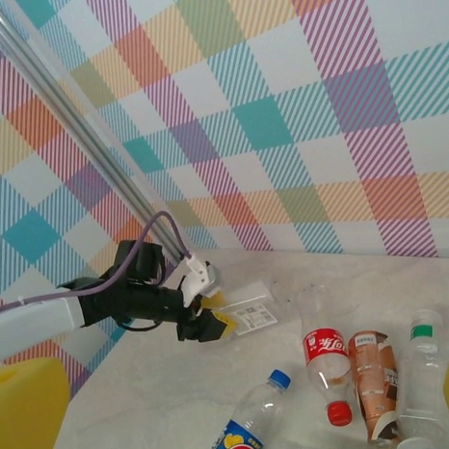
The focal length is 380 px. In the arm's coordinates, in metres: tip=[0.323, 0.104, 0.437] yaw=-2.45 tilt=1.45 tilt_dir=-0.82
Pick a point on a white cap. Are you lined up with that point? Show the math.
White cap: at (417, 445)
Going straight down, the gripper lands: below the picture
Error right in the picture ≈ 0.017 m
Error up in the picture ≈ 0.151 m
Picture right, in the arm's axes = (cos(yaw), sin(yaw)) = (cos(-2.45), sin(-2.45)) = (-0.770, -0.638)
Picture up, in the arm's axes = (-sin(yaw), cos(yaw)) = (0.638, -0.770)
Move = error right · picture right + error up · picture up = 0.017 · (-0.770, -0.638) + 0.151 · (0.638, -0.770) = (0.083, -0.127) m
Target = tip + move = (0.323, 0.104) + (0.083, -0.127) = (0.406, -0.023) m
Length of the move = √(0.083² + (-0.127)²) = 0.152 m
Lined up (within 0.02 m)? 0.152 ≥ 0.02, so no
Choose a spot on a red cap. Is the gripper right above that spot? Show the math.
Red cap: at (337, 411)
Going straight down, the gripper lands: below the picture
Error right in the picture ≈ -0.062 m
Error up in the picture ≈ 0.212 m
Picture right, in the arm's axes = (cos(yaw), sin(yaw)) = (cos(-2.45), sin(-2.45)) = (-0.770, -0.638)
Picture up, in the arm's axes = (-sin(yaw), cos(yaw)) = (0.638, -0.770)
Move = error right · picture right + error up · picture up = -0.062 · (-0.770, -0.638) + 0.212 · (0.638, -0.770) = (0.183, -0.124) m
Target = tip + move = (0.323, 0.104) + (0.183, -0.124) = (0.506, -0.020) m
Length of the move = √(0.183² + (-0.124)²) = 0.221 m
Lined up (within 0.02 m)? 0.221 ≥ 0.02, so no
